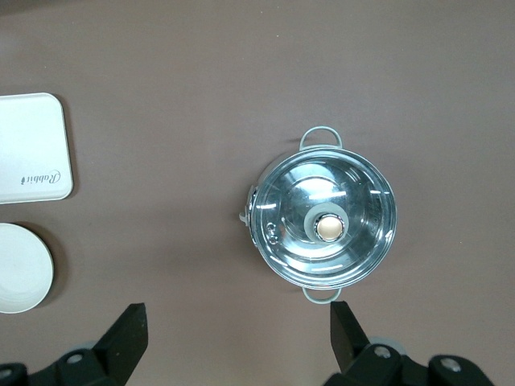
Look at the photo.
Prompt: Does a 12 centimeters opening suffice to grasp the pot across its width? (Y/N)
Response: N.

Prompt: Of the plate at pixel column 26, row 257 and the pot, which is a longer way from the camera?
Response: The plate.

